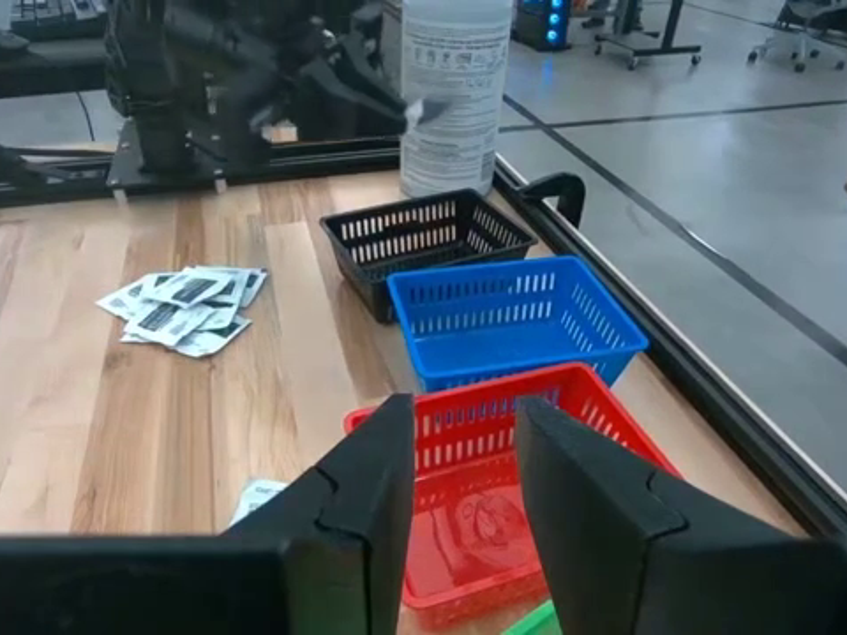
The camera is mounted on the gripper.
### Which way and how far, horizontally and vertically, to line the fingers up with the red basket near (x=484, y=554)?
Right 3 cm, down 17 cm.

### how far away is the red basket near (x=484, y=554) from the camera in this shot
Around 31 cm.

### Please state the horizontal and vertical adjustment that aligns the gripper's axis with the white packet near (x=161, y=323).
Left 21 cm, down 11 cm.

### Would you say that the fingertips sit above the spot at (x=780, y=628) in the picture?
Yes.

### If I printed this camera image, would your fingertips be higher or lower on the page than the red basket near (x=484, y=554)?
Higher.

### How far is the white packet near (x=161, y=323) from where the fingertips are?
Around 40 cm.

